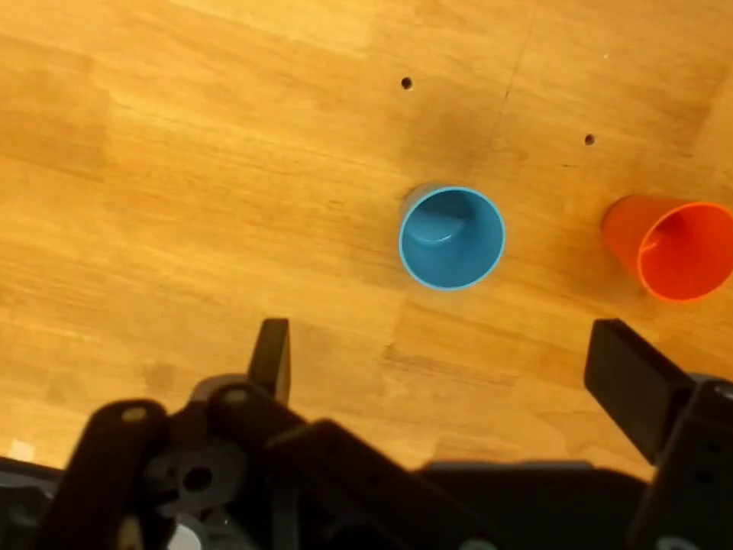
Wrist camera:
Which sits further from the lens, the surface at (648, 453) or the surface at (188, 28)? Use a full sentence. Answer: Between the surface at (648, 453) and the surface at (188, 28), the one that lies farther from the camera is the surface at (188, 28).
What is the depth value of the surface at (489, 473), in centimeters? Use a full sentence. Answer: The surface at (489, 473) has a depth from the camera of 9.6cm.
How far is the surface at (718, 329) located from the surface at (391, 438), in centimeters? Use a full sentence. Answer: Going straight from the surface at (718, 329) to the surface at (391, 438) covers 33.0cm.
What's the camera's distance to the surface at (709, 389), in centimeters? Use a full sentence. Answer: As far as I can tell, the surface at (709, 389) is 12.2cm from the camera.
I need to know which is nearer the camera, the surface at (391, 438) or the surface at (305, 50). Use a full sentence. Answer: From the camera's viewpoint, the closer of the surface at (391, 438) and the surface at (305, 50) is the surface at (305, 50).
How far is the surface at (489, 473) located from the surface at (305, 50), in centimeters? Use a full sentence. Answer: A straight line from the surface at (489, 473) to the surface at (305, 50) would be 42.0cm long.
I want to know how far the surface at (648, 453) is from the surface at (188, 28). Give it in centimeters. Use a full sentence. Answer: The direct distance between the surface at (648, 453) and the surface at (188, 28) works out to 44.2cm.
